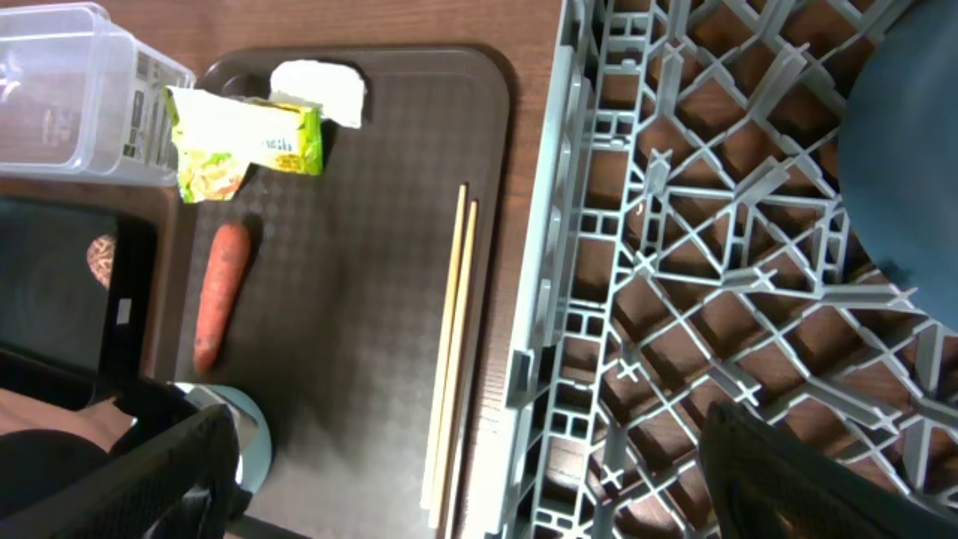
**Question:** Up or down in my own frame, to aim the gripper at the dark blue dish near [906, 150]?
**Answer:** up

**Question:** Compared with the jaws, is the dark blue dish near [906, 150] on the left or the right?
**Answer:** right

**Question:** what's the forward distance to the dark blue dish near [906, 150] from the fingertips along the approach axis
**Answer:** 14.1 centimetres

